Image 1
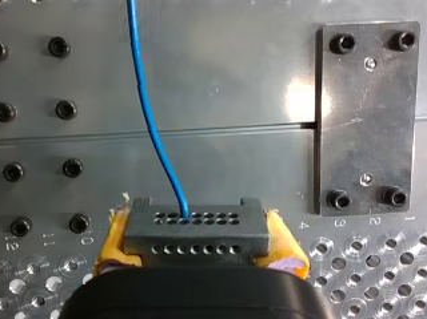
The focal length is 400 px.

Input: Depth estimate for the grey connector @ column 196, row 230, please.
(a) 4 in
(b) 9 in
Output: a
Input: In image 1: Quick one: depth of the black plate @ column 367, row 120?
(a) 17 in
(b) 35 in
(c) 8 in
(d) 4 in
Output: c
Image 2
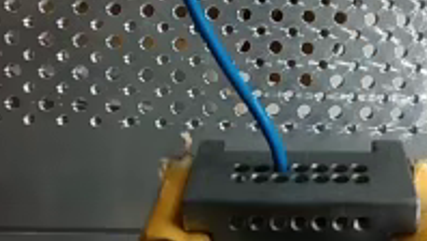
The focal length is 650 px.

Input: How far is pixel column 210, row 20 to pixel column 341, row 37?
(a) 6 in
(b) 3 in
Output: b
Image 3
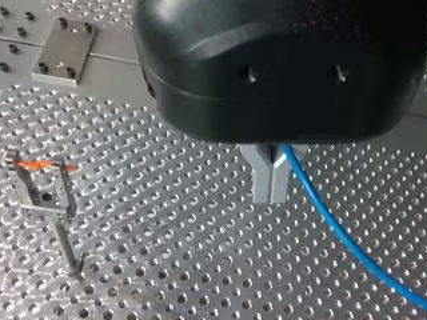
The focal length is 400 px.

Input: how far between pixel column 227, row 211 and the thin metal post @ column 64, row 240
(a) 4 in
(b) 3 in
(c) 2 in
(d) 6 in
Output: d
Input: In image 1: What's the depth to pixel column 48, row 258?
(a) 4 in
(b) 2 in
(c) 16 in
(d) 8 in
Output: d
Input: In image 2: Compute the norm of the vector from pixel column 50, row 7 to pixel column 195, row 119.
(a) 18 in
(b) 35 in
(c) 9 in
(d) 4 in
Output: d
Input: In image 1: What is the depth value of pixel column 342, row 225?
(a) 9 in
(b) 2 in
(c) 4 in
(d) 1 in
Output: a
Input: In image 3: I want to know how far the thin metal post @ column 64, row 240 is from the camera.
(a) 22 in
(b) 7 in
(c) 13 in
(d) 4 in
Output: c
